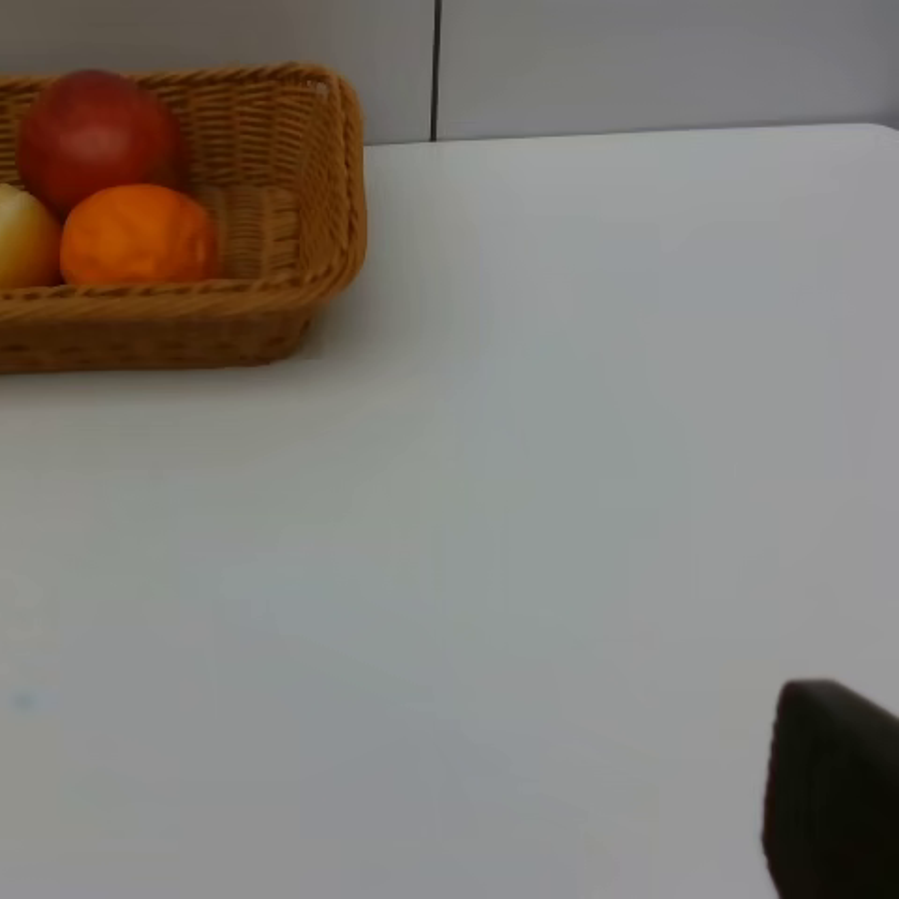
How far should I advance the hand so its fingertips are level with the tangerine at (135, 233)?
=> 15.4 inches more.
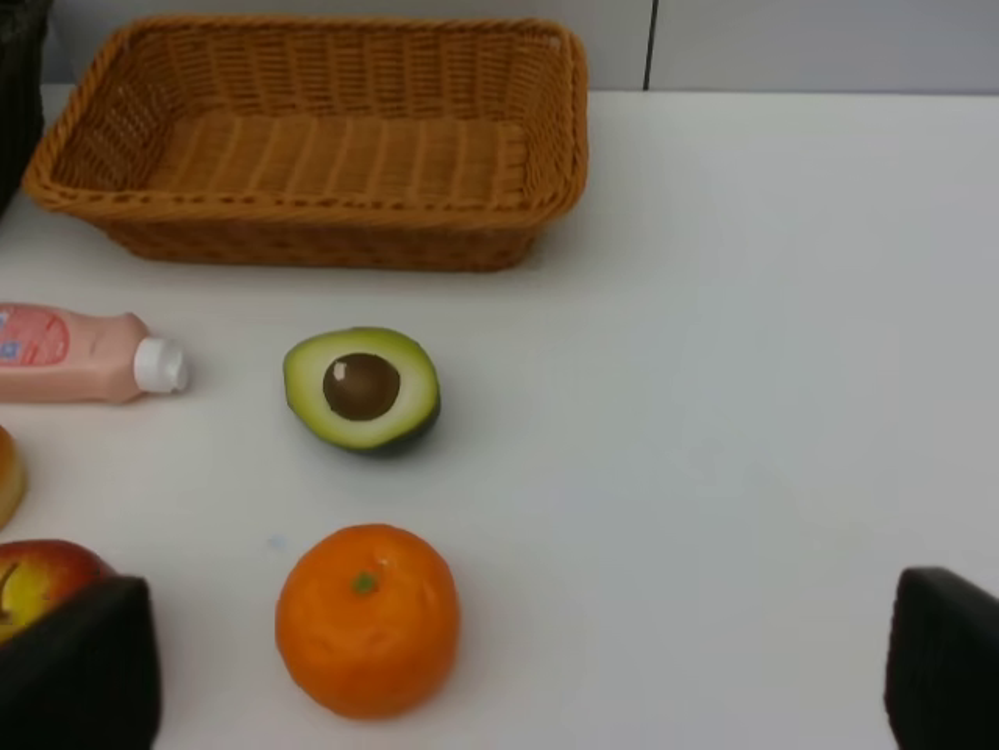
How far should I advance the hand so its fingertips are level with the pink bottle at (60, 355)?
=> 13.3 inches more.
